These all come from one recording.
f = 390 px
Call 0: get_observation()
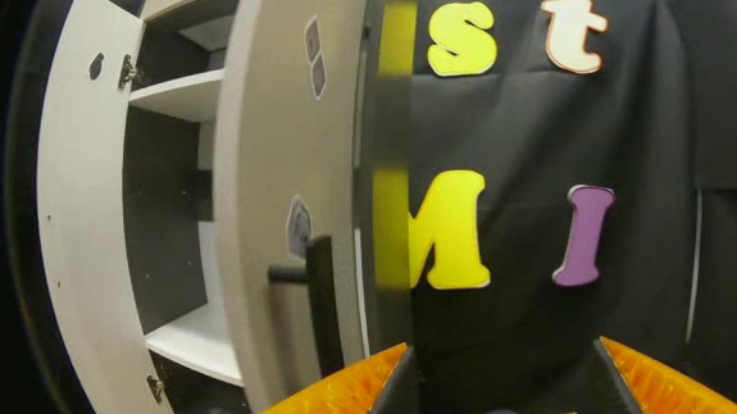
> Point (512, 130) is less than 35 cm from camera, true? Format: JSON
{"result": false}
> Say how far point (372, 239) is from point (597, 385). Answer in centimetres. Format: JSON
{"result_cm": 30.4}
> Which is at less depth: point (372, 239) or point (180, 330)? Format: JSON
{"result": "point (372, 239)"}
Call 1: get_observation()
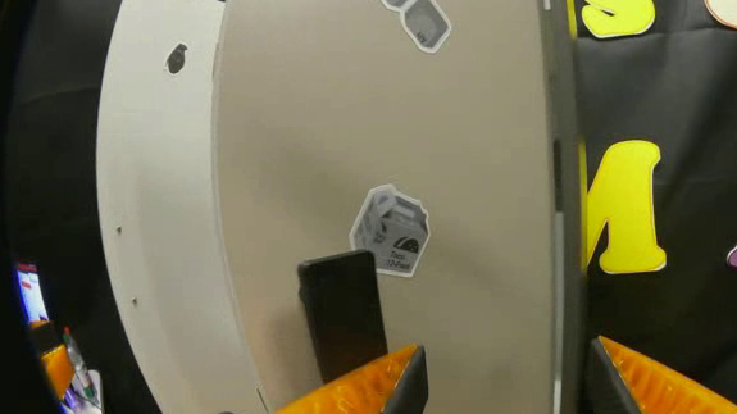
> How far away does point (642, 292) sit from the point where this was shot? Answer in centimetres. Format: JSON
{"result_cm": 63.3}
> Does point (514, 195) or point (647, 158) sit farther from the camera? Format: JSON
{"result": "point (647, 158)"}
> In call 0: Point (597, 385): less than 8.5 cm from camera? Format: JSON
{"result": false}
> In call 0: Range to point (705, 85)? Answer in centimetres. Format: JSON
{"result_cm": 60.0}
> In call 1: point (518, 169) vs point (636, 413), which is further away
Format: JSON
{"result": "point (518, 169)"}
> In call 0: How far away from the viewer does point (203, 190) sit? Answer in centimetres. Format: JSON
{"result_cm": 74.4}
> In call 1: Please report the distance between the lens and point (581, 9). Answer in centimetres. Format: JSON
{"result_cm": 63.1}
